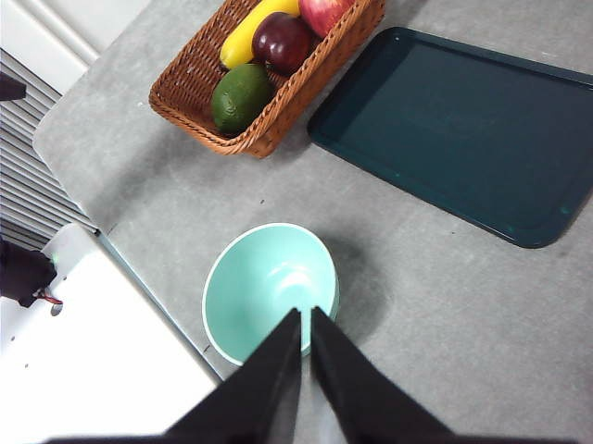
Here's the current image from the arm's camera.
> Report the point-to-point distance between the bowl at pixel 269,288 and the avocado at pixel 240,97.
~21.6 centimeters
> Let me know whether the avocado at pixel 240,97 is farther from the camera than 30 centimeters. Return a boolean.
True
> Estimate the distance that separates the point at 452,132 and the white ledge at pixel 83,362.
~44.8 centimeters
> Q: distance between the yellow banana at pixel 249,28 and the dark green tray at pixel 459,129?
~28.0 centimeters
